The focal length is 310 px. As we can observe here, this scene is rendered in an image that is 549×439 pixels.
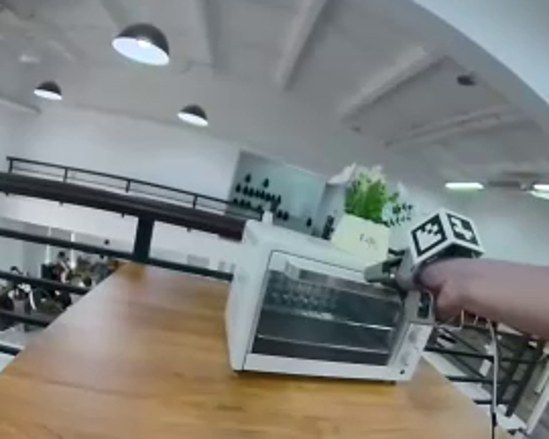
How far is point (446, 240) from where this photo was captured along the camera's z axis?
14.00 inches

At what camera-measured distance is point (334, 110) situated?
611.5 centimetres

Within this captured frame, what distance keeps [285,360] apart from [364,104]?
18.211 ft

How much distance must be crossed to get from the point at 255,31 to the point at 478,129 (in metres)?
3.845

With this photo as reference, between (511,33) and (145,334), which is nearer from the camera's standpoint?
(145,334)

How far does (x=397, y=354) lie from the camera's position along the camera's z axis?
59.9 centimetres

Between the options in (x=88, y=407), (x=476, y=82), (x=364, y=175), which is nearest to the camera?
(x=88, y=407)

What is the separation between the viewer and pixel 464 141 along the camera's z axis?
4.995 meters

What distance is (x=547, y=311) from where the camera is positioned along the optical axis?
0.795 feet

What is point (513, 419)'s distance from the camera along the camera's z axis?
5.246ft

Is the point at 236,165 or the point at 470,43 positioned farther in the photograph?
the point at 236,165

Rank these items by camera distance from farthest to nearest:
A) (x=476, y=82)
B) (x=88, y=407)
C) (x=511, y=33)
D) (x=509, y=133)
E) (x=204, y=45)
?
(x=204, y=45) > (x=509, y=133) > (x=476, y=82) > (x=511, y=33) > (x=88, y=407)

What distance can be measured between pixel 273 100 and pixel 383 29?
2.705 metres

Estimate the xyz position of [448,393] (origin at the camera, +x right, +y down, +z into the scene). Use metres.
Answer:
(0.468, 0.472, 0.654)

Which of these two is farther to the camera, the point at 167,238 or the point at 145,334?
the point at 167,238

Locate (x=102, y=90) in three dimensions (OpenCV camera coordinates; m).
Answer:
(-3.073, -2.350, 5.412)

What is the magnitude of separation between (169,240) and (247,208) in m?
2.124

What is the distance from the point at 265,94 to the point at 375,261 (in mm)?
5874

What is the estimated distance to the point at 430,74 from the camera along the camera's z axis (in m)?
3.860

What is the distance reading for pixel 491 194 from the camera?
219.94 inches

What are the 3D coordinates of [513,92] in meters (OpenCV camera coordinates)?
(1.435, -0.910, 1.579)

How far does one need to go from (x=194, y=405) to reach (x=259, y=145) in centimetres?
584.7

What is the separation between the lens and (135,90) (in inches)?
218.31
